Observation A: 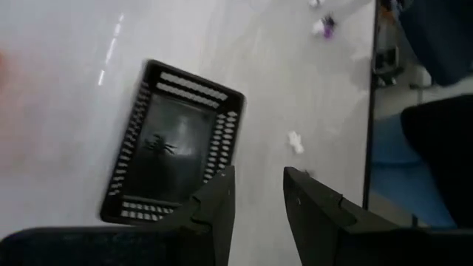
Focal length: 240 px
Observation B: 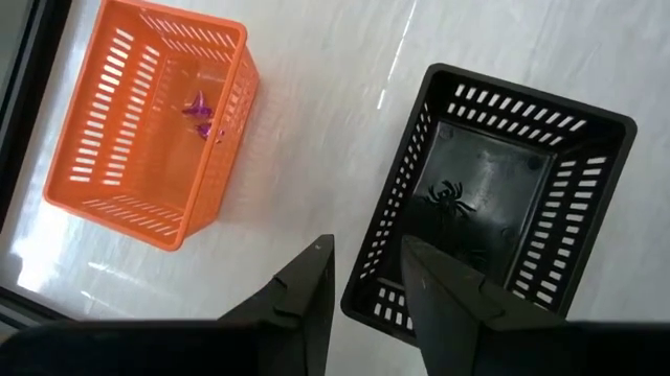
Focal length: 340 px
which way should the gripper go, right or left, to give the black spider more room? left
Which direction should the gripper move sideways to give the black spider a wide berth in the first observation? right
